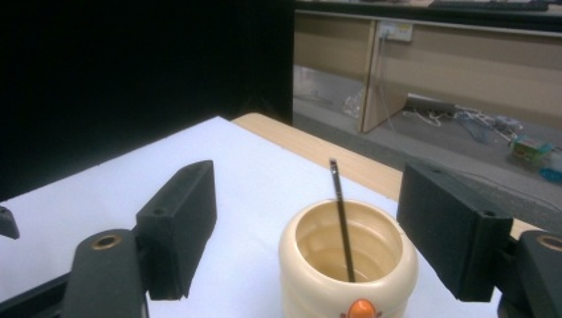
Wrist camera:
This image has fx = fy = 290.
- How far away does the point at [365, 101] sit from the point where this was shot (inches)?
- The point at [365, 101] sits about 70.4 in away.
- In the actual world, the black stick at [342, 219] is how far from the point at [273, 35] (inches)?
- That's roughly 49.4 in.
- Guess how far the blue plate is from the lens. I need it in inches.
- I can't answer that: there isn't a blue plate in the photo.
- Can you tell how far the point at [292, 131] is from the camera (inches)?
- The camera is 23.2 in from the point at [292, 131].
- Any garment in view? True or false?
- false
